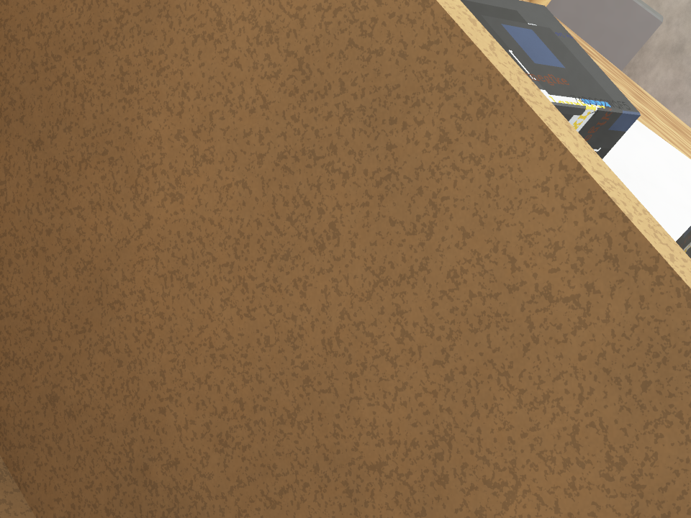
Question: Depth estimate for point x=566, y=201, please. Reply in plain English.
Answer: It's roughly 9.7 inches from the lens.

Question: Which one's nearer, point x=503, y=299 or point x=66, y=6? Reply in plain English.
Answer: Point x=503, y=299 is nearer the lens.

Question: Where along the depth axis is point x=302, y=202, counting from the camera? Reply in plain English.
Answer: 11.2 inches.

Question: Please tell me the depth of point x=670, y=217 as seen from the camera. Reply in plain English.
Answer: Its depth is about 28.8 inches.

